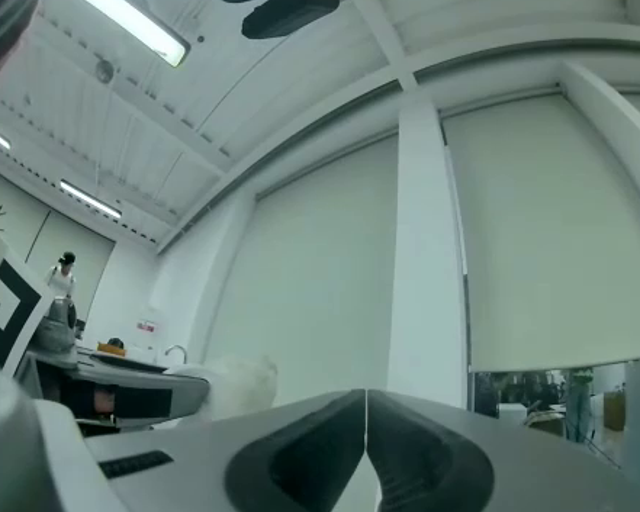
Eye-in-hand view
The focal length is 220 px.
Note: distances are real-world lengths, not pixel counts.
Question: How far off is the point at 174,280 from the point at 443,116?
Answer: ~9.9 feet.

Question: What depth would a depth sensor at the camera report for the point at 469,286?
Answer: ~2.0 feet.

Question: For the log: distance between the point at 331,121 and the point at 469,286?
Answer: ~5.1 feet.

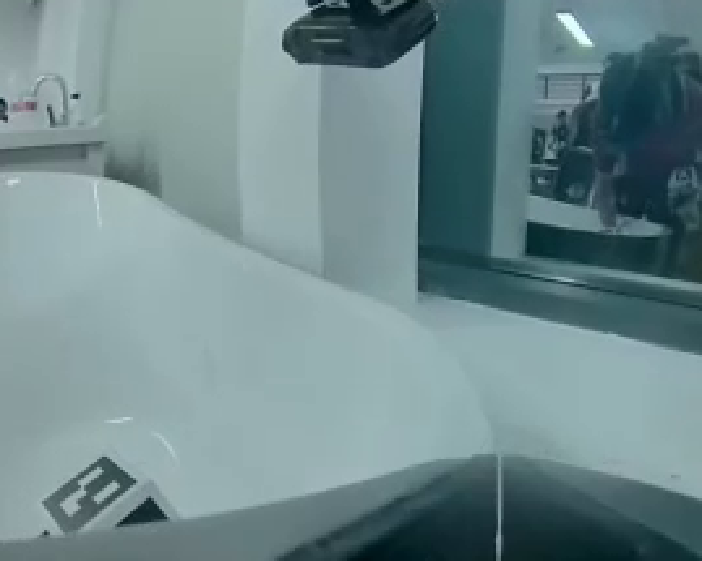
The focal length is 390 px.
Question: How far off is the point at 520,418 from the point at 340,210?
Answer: ~1.1 feet.

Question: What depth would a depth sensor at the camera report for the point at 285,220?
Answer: ~1.9 feet.

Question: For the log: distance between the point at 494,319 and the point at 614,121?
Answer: ~1.5 feet.

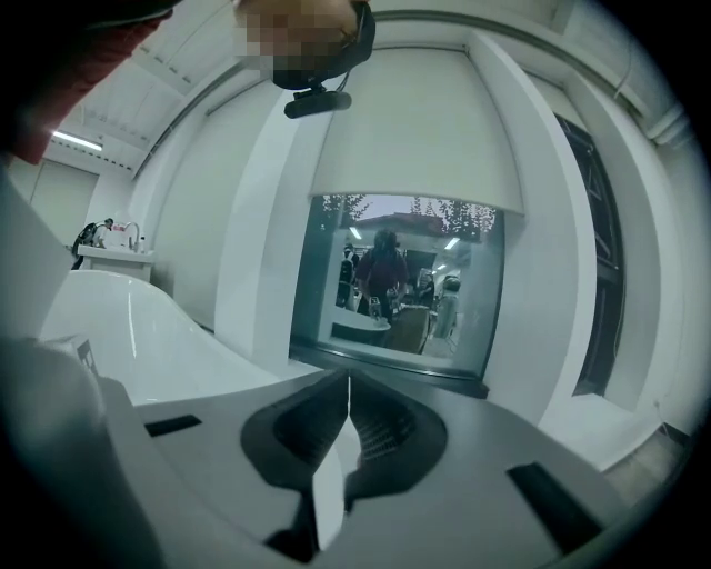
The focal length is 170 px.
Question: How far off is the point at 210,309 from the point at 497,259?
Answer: ~4.5 feet.

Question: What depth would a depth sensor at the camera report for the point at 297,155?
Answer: ~1.5 feet.

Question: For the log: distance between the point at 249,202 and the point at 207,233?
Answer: ~1.7 feet.

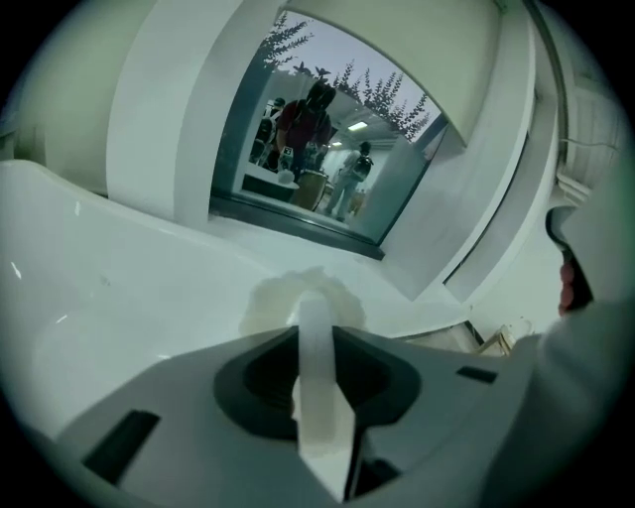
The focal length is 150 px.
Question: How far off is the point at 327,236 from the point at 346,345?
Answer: ~1.9 feet.

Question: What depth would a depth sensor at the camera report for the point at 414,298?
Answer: ~1.8 feet.

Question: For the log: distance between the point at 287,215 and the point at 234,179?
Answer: ~1.0 feet.

